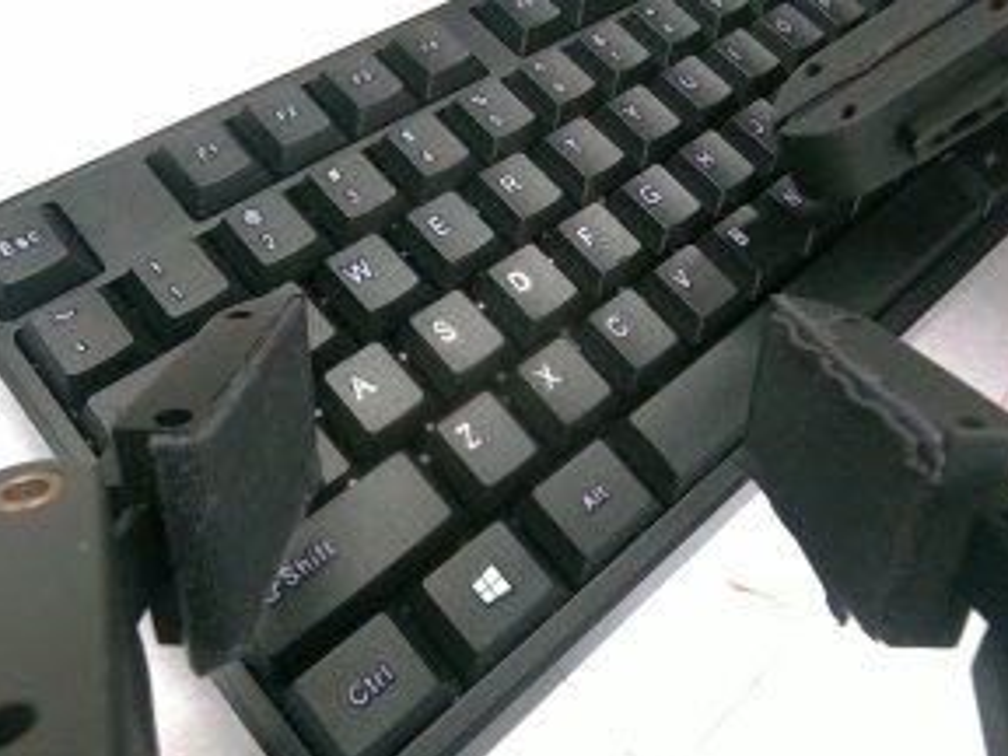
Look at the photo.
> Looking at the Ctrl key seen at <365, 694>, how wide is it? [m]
0.019 meters
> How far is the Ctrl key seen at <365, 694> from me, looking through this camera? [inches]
4.4 inches
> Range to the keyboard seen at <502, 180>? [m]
0.154 meters
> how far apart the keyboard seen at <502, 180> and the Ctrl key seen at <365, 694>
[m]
0.101 meters
